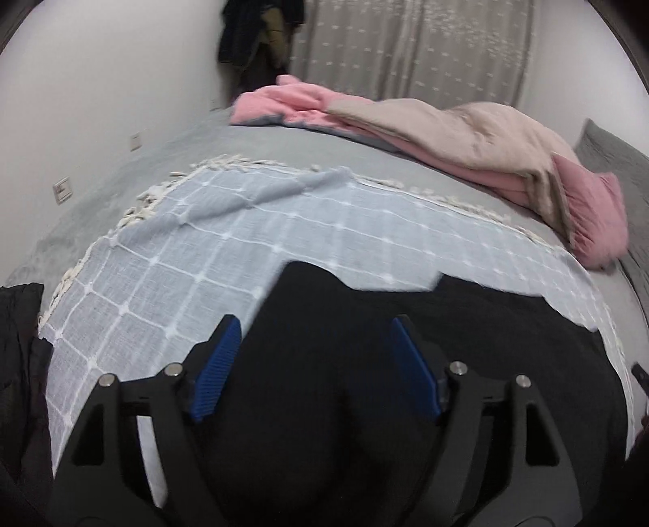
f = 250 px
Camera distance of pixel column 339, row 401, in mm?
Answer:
Depth: 144 mm.
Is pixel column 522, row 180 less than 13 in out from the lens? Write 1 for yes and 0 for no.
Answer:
0
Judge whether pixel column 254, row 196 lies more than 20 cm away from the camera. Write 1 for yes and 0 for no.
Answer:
1
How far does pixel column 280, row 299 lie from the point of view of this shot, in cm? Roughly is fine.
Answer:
Roughly 21 cm.
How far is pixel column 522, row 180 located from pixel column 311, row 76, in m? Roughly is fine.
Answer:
Estimated: 1.88 m.
